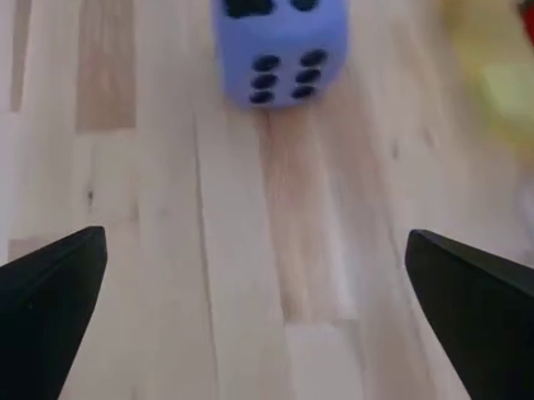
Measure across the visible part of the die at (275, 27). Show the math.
Physical size: about 7.9 cm
Endpoints: (215, 37), (347, 16)
Size in the image = sqrt((347 - 215)^2 + (37 - 16)^2) = 134 px
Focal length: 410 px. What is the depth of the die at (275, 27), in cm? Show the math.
Distance from the camera = focal length * physical size / size in the image = 410 * 7.9 / 134 = 24.2 cm
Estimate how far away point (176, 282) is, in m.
0.26
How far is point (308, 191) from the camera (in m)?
0.28
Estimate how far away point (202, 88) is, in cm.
31.5
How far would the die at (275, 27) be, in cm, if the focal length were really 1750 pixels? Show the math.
Distance from the camera = focal length * physical size / size in the image = 1750 * 7.9 / 134 = 103.2 cm
